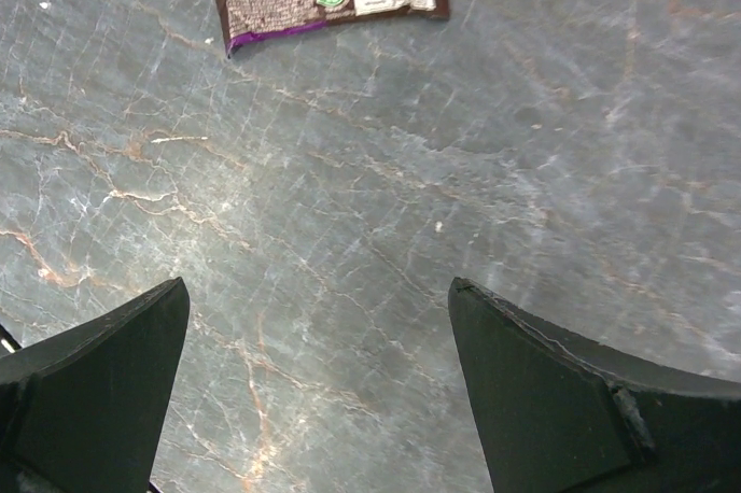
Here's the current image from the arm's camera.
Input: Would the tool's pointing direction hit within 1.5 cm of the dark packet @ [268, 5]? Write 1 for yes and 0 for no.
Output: 0
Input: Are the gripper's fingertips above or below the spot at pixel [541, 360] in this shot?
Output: above
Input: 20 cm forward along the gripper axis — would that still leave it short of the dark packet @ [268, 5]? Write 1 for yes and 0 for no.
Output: 0
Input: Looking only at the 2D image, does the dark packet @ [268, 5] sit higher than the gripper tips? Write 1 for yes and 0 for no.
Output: 1
